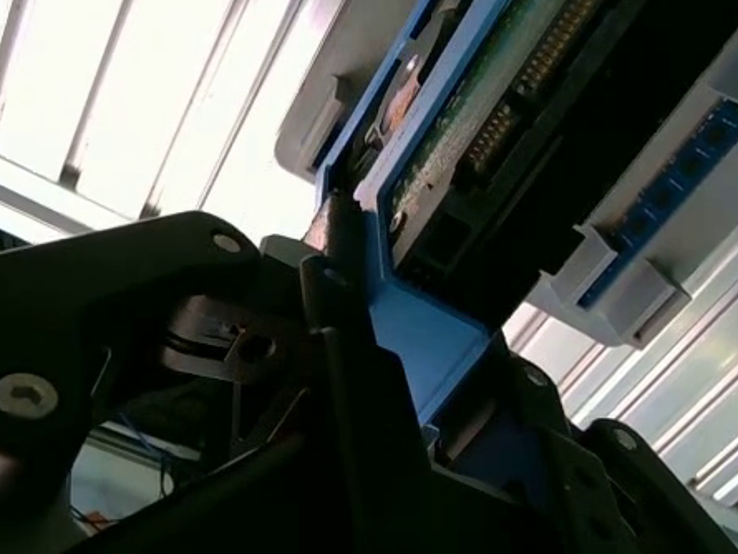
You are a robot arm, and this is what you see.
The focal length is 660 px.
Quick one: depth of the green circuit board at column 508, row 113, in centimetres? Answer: 11.5 cm.
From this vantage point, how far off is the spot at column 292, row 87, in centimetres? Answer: 28.9 cm.
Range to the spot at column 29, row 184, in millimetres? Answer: 306 mm.
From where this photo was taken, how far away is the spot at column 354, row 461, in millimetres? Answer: 74 mm.
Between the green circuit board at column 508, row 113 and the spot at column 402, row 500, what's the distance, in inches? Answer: 2.8 in.
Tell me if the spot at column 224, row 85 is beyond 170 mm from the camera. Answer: Yes.
